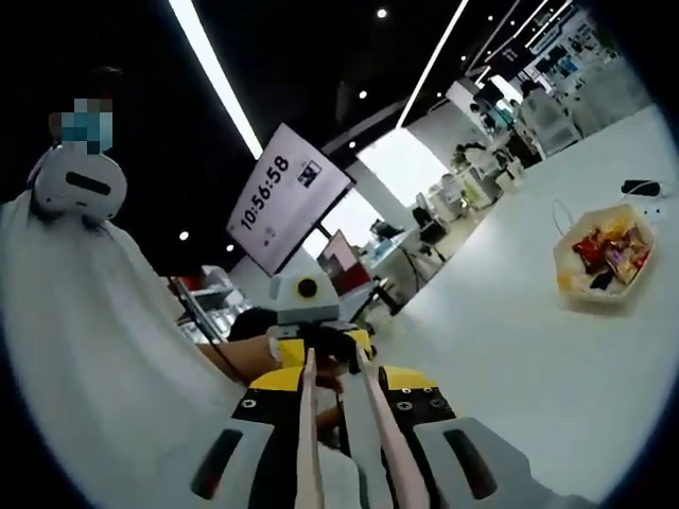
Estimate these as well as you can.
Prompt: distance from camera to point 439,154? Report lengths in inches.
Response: From where the picture was taken, point 439,154 is about 193.8 in away.

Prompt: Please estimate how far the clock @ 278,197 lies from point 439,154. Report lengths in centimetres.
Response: The actual distance between the clock @ 278,197 and point 439,154 is close to 554.9 cm.

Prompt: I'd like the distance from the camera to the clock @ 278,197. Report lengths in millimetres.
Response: Looking through the camera, the clock @ 278,197 is about 812 mm away.

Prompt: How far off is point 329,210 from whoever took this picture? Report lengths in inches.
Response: The z-distance from the camera to point 329,210 is 30.5 in.

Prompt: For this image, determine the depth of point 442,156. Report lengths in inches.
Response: From where the picture was taken, point 442,156 is about 193.5 in away.

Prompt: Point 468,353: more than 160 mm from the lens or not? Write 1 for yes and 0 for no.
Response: 1

